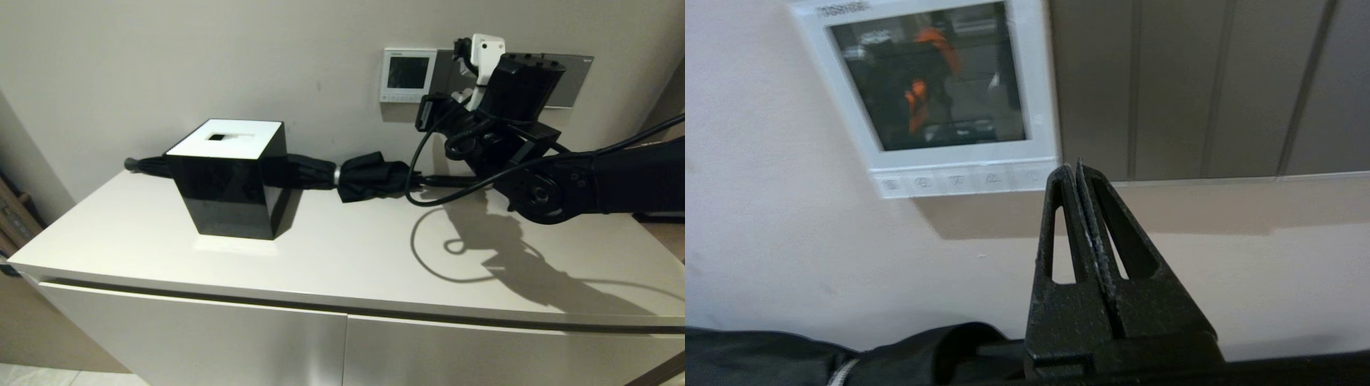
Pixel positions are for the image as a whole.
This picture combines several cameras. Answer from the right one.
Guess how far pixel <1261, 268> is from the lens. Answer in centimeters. 18.4 cm.
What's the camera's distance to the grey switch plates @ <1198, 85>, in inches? 4.5 in.
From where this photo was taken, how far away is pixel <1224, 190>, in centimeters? 15.7 cm.
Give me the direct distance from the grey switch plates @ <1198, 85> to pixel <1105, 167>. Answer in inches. 1.7 in.
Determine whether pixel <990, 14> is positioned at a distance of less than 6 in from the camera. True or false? True.
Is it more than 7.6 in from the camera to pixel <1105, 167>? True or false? False.
